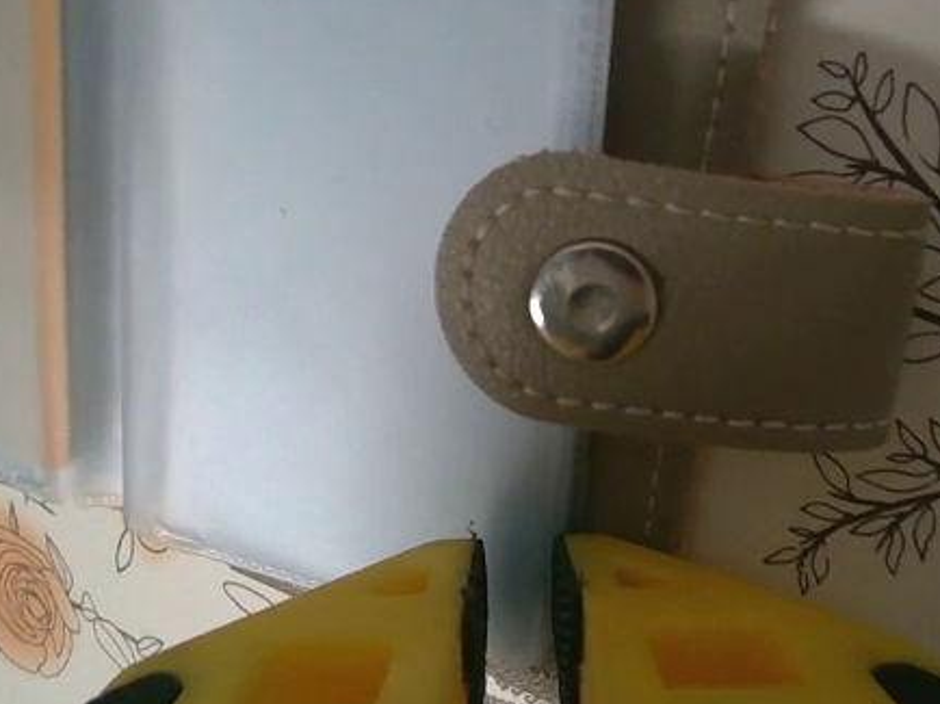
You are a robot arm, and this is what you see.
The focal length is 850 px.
- tool-frame up/down offset to the card holder seen at x=375, y=59: up by 54 mm
- TCP to the card holder seen at x=375, y=59 along tool axis: 12 mm
- the card holder seen at x=375, y=59 left-right relation to gripper: left
